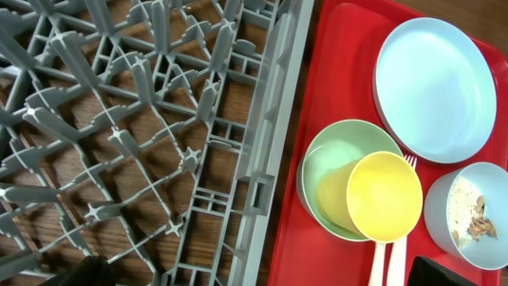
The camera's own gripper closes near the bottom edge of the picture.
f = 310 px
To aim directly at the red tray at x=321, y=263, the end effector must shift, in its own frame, down.
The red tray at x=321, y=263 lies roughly 257mm from the fingertips.
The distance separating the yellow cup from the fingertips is 252mm.
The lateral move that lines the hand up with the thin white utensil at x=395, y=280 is 151mm right.
